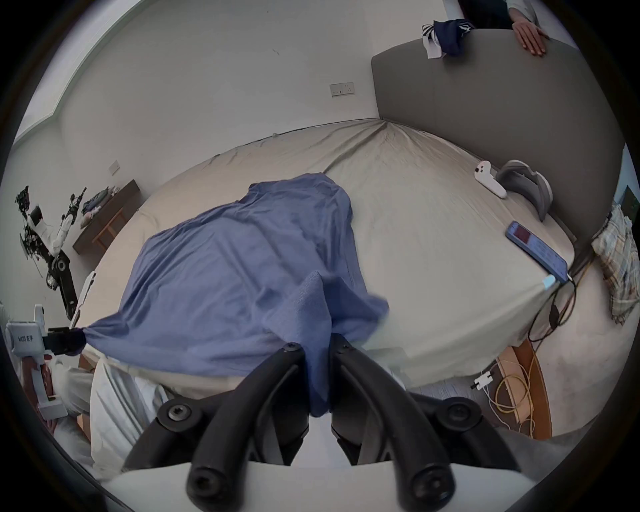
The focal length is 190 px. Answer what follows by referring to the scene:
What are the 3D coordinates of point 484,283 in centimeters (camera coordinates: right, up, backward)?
(23.8, -3.9, -20.4)

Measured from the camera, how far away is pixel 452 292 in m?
0.212

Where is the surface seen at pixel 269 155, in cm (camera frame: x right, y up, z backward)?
(-23.8, 47.4, -78.4)

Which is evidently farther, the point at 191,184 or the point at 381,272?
the point at 191,184

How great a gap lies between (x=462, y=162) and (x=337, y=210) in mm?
488

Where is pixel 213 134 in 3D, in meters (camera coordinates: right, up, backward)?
(-0.813, 0.927, -1.093)

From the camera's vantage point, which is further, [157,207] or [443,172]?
[157,207]

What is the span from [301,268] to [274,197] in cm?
24.7

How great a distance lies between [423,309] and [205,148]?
1.676m

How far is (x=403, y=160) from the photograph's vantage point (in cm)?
48.6

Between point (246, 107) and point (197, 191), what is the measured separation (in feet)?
2.675

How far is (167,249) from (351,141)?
74.9cm

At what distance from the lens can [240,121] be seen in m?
1.076

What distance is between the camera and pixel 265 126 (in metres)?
1.138

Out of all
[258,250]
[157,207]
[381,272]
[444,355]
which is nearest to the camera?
[444,355]

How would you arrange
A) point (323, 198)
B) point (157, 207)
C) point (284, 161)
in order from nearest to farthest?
point (323, 198) → point (284, 161) → point (157, 207)

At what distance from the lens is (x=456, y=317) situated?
0.188 m

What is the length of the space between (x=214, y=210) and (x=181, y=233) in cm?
11.6

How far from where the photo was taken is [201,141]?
3.618ft

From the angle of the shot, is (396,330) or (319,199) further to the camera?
(319,199)

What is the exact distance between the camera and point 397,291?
23.3 cm

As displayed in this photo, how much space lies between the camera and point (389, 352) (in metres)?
0.185

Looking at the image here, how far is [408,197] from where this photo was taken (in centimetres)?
35.9
